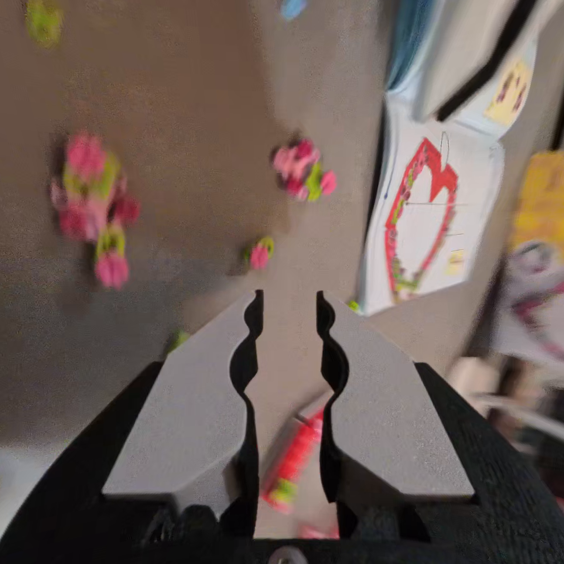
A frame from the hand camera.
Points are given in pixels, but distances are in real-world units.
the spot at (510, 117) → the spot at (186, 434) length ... 13.2 in
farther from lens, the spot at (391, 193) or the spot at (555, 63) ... the spot at (555, 63)
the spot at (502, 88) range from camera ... 10.1 in
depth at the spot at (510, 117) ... 11.4 in
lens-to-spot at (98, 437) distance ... 2.8 in
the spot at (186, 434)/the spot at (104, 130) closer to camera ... the spot at (186, 434)
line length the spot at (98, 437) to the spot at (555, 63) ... 18.8 in
